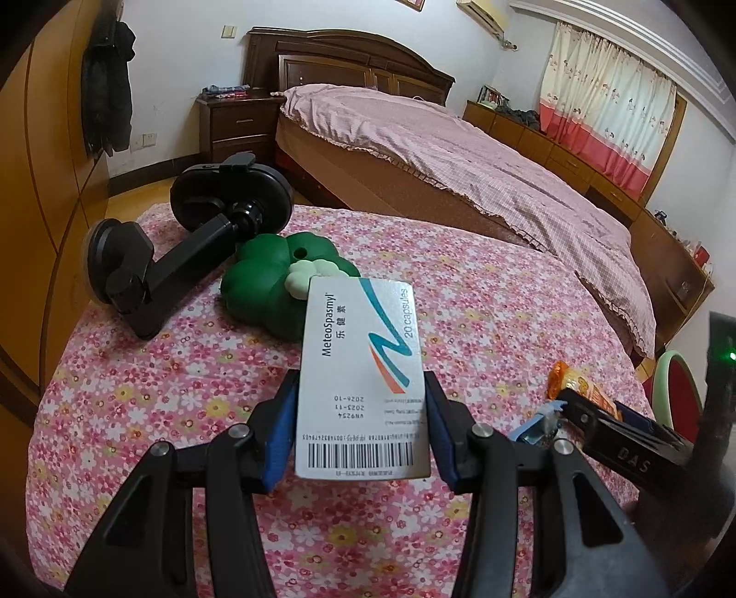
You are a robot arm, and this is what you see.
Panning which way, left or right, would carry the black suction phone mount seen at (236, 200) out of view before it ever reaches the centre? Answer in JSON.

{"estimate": "right"}

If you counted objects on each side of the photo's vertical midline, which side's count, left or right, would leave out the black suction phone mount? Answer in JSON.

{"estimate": "right"}

